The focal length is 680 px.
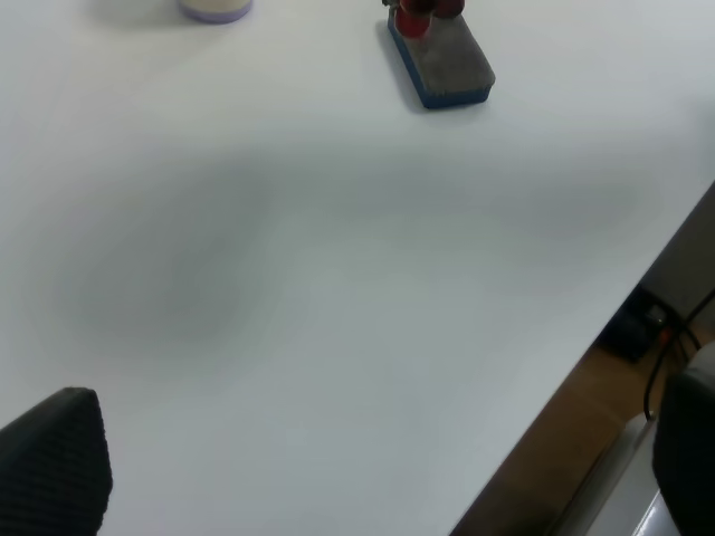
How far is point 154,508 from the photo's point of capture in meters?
0.347

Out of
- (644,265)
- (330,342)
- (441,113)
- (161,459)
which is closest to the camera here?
(161,459)

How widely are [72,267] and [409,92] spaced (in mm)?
283

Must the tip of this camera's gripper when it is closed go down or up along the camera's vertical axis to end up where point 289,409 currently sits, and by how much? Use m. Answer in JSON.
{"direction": "down", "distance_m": 0.051}

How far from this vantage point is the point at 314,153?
0.495m

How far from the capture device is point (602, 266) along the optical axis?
1.504 ft

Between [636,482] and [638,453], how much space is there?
1.19 inches

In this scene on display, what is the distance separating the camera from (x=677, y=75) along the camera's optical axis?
580 millimetres

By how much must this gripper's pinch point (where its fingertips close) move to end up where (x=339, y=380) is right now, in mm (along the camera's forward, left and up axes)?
(275, 16, -36)

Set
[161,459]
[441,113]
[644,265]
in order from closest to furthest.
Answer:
1. [161,459]
2. [644,265]
3. [441,113]

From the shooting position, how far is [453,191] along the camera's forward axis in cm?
48.5

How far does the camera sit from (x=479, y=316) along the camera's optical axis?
42.7 centimetres

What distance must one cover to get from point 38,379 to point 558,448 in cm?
110.3

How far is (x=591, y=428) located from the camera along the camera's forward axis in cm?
132.5

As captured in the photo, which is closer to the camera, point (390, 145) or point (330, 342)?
point (330, 342)

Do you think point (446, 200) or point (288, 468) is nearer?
point (288, 468)

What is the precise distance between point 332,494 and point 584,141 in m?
0.331

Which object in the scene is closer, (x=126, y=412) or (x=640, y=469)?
(x=126, y=412)

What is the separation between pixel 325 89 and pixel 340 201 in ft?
0.373

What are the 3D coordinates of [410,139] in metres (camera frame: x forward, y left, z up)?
(0.511, -0.037, 0.098)

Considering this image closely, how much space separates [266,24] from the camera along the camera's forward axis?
575 millimetres

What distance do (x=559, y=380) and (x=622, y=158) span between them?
20.3 cm

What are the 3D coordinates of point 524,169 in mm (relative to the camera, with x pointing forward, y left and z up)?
(503, -120, 74)

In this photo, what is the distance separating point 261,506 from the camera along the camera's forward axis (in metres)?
0.352

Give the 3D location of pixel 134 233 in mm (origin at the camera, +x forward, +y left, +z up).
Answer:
(442, 146, 23)

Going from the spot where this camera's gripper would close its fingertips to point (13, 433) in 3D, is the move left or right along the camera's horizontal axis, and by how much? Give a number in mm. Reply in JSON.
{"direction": "left", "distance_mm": 54}

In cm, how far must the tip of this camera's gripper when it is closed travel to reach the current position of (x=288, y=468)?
26.0
